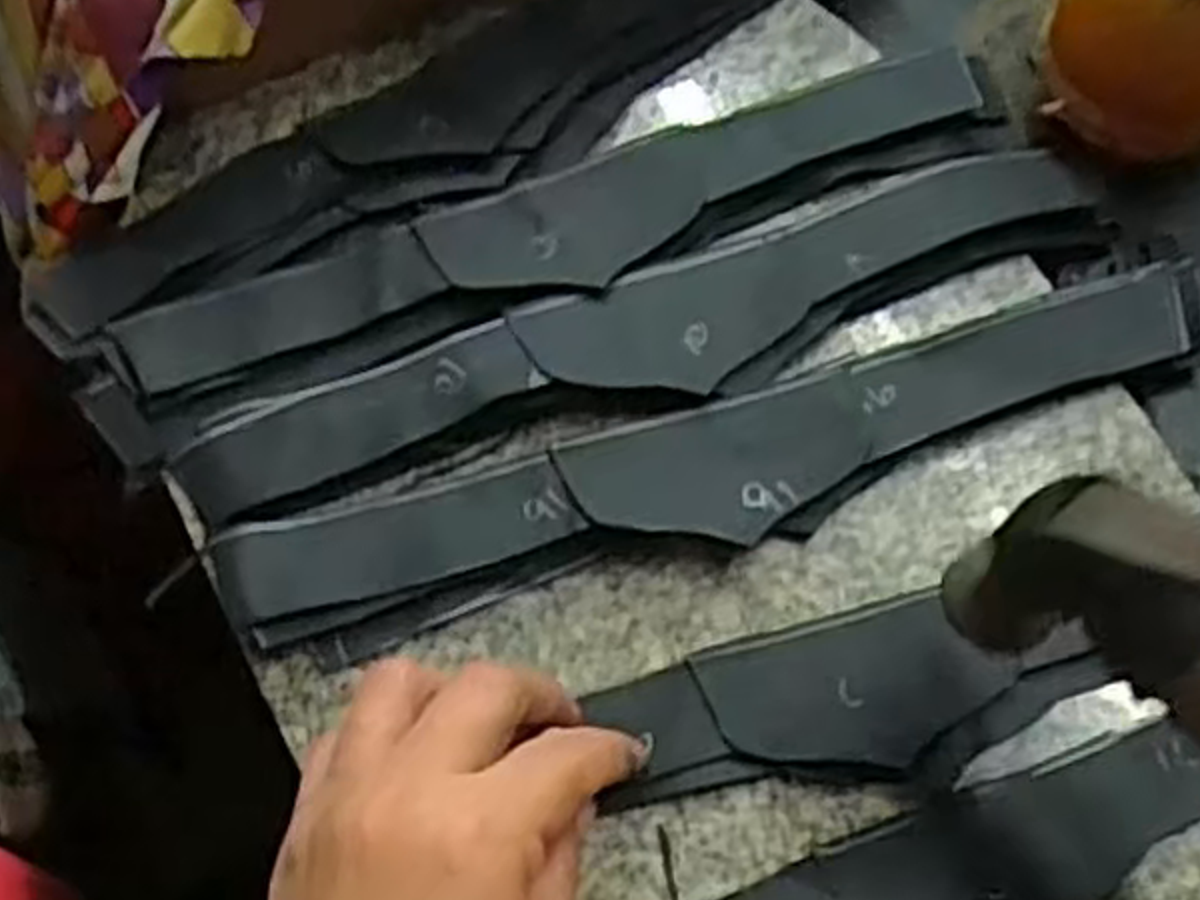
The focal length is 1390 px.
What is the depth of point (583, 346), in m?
0.416
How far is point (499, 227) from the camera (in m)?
0.428
